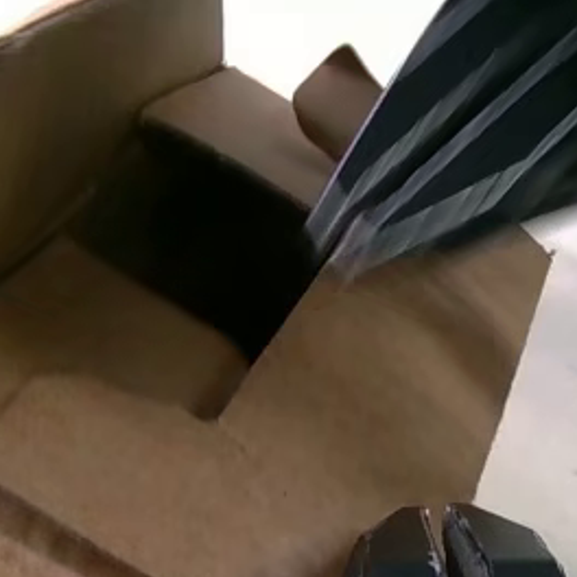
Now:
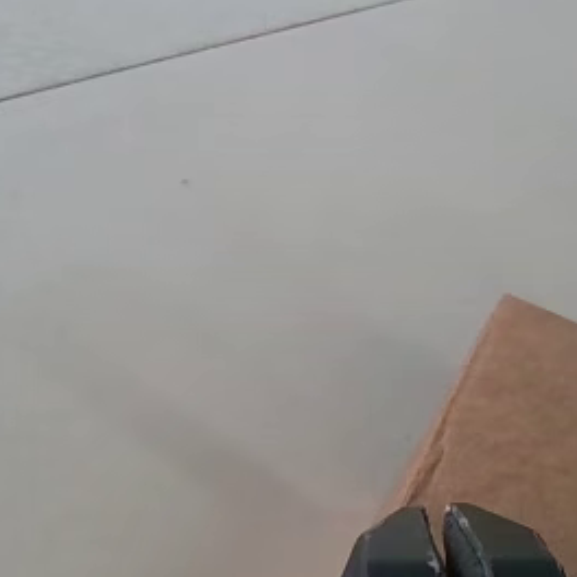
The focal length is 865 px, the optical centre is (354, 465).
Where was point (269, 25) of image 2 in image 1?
out of view
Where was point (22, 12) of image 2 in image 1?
out of view
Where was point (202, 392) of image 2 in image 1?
out of view
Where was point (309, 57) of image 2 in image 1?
out of view
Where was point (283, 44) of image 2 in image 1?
out of view
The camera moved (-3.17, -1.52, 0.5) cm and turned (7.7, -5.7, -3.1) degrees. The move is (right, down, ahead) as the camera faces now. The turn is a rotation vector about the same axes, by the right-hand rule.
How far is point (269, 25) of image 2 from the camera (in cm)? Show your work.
In image 1: out of view, so can't triangulate
Depth by eye ≈ 31.9 cm
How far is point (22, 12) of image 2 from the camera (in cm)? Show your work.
In image 1: out of view, so can't triangulate
Depth by eye ≈ 26.2 cm
